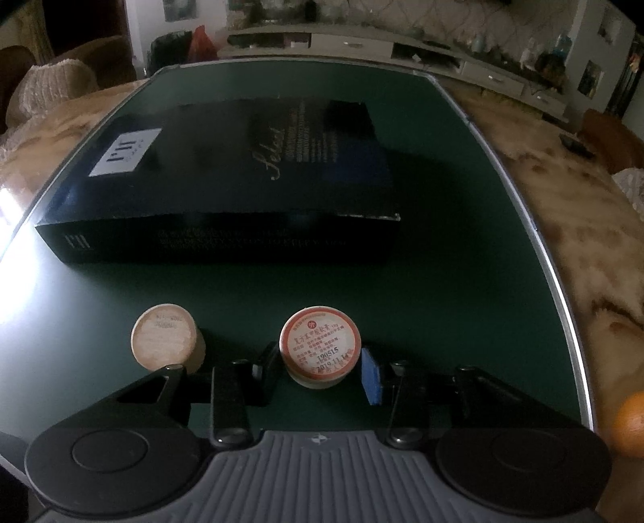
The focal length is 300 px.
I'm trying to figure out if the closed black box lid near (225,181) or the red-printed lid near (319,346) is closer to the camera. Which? The red-printed lid
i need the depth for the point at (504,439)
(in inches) Roughly 1.9 in
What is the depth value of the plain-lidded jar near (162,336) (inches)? Roughly 5.6 in
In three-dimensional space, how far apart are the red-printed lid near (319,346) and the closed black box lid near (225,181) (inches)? Roughly 4.6 in
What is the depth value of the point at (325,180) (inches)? Roughly 7.1 in
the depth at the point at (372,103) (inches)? Roughly 14.1 in
